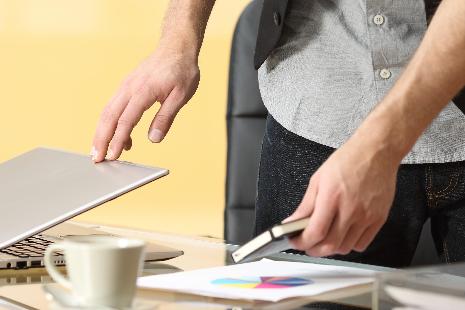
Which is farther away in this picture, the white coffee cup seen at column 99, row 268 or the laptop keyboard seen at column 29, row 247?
laptop keyboard
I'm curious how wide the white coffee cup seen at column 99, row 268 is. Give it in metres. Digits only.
0.09
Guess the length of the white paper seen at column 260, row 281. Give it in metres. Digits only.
0.28
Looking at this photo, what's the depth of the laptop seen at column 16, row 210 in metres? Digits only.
1.43
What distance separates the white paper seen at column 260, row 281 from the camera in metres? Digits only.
1.34
